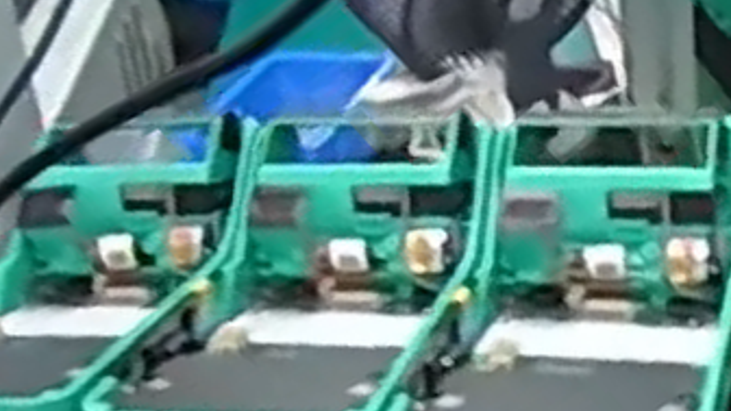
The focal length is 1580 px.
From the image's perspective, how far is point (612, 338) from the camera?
440 millimetres

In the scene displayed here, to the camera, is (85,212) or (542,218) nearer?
(542,218)

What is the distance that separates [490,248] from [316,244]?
0.057 meters

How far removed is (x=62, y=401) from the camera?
1.255ft

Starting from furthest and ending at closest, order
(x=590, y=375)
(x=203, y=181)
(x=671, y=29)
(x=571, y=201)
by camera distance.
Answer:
(x=671, y=29), (x=203, y=181), (x=571, y=201), (x=590, y=375)

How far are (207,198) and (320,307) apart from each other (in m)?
0.051

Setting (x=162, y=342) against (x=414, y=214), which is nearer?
(x=162, y=342)

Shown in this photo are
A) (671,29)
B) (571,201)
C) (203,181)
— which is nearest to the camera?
(571,201)

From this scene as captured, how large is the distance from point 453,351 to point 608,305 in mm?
68

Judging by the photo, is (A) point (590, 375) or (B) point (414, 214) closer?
(A) point (590, 375)

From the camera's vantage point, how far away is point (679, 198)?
0.450 meters

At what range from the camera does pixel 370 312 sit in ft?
1.568

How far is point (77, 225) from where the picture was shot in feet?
1.671

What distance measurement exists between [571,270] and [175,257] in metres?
0.126

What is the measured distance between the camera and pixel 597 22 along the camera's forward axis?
0.971 meters

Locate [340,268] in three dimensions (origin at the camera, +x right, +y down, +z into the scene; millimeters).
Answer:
(-8, 19, 479)

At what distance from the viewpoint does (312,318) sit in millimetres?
473

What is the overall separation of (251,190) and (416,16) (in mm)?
447

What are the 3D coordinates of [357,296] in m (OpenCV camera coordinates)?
(-0.002, 0.028, 0.481)

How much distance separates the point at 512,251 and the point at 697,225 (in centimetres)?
5.4

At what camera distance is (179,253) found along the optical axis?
49.7 centimetres

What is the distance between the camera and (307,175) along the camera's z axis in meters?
0.482

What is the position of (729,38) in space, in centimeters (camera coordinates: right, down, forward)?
(27.0, -12.4, 115.9)
